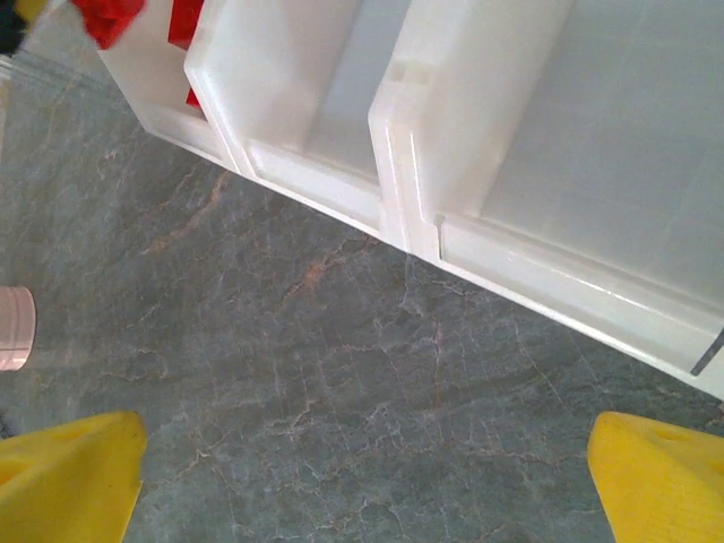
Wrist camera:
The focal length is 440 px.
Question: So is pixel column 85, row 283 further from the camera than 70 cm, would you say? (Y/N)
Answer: N

